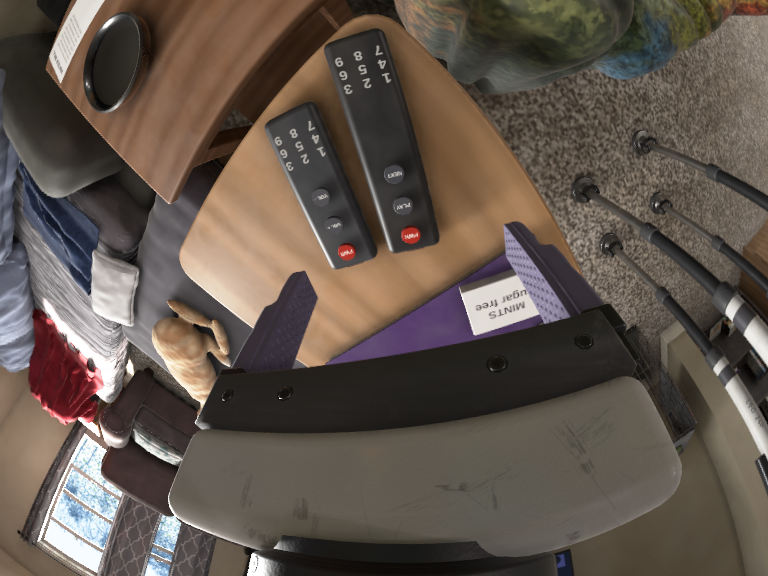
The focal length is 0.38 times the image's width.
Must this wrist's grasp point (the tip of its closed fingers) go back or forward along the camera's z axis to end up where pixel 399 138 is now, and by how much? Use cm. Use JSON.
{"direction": "forward", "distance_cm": 4.7}

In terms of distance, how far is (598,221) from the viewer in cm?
87.4

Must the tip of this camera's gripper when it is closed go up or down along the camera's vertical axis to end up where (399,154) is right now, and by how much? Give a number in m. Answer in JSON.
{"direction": "up", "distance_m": 0.088}

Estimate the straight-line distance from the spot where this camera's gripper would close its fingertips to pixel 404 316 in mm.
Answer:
158

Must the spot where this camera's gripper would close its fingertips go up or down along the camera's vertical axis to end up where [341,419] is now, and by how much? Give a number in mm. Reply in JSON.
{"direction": "down", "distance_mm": 41}

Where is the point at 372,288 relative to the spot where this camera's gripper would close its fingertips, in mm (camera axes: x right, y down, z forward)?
(-23, 14, 147)

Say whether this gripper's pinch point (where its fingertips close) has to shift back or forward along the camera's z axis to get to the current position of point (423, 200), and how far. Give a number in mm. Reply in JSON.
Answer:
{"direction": "forward", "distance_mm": 74}

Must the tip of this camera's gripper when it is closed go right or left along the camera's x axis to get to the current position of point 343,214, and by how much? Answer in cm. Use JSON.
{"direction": "left", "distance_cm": 4.5}

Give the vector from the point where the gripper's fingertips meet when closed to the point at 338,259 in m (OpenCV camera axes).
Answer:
(-0.052, -0.012, 0.109)

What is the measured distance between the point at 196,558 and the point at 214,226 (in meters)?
3.517

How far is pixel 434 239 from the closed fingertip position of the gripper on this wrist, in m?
0.103

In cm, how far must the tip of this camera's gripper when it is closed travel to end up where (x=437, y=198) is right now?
11.6

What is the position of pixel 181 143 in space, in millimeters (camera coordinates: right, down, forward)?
(-287, -205, 306)

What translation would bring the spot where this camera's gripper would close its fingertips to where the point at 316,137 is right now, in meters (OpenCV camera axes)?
(-0.063, -0.103, 0.048)

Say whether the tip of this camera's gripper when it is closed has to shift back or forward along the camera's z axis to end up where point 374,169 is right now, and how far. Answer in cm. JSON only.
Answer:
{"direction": "forward", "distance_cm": 6.2}

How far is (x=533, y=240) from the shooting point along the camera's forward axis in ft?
0.377

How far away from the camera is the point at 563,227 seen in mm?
905

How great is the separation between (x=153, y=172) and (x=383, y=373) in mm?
488

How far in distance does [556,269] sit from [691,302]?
79.70 inches

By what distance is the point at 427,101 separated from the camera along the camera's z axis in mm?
195
